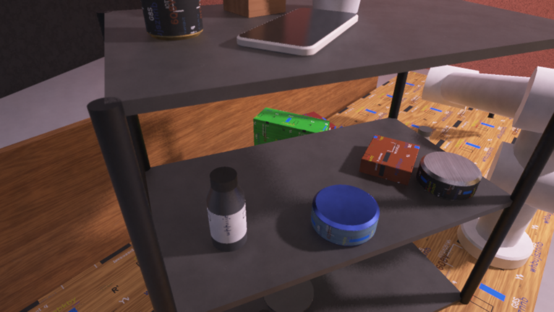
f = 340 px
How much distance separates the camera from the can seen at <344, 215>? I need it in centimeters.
41.6

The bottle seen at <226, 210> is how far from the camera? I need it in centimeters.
37.3

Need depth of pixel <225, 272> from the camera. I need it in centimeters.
38.7

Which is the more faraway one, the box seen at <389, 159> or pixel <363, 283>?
pixel <363, 283>

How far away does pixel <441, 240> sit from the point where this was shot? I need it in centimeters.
75.6

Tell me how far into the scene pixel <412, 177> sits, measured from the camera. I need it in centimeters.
53.7

